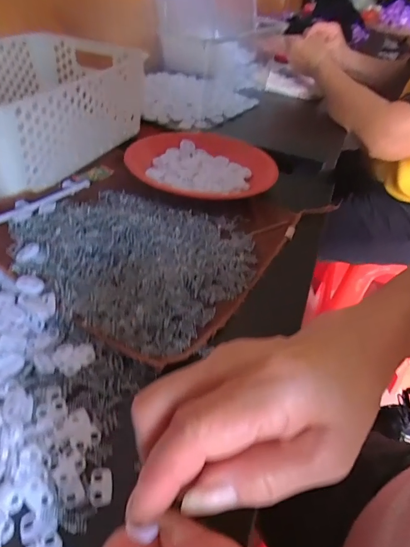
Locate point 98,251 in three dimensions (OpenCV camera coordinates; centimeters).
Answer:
(-10.1, -2.1, 36.5)

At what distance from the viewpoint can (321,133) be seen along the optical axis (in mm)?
965

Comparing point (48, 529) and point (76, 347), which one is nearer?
point (48, 529)

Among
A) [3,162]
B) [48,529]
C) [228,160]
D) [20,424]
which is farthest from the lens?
[228,160]

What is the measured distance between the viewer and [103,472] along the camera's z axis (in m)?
0.230

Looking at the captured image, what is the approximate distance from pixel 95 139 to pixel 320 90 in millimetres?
604

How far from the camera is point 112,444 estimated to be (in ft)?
0.798

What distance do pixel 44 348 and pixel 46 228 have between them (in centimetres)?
15.2

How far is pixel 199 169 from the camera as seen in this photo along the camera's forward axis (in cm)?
50.5

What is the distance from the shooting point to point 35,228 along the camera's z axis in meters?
0.402

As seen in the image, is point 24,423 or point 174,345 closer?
point 24,423

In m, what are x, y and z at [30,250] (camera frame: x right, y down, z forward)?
(-0.163, -0.021, 0.362)

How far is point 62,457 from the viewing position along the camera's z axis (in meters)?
0.235

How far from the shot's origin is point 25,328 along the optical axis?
0.304 m

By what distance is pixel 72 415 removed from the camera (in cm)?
25.5

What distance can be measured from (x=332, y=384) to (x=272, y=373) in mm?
29

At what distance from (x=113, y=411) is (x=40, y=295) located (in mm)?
128

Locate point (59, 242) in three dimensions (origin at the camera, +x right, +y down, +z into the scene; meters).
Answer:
(-0.138, -0.030, 0.368)

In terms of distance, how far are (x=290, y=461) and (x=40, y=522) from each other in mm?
148

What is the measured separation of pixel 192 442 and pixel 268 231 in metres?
0.324

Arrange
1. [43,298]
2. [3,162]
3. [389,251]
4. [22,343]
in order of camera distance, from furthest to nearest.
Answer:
[389,251] → [3,162] → [43,298] → [22,343]

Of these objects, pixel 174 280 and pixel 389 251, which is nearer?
pixel 174 280

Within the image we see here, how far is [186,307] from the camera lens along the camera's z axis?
12.89 inches
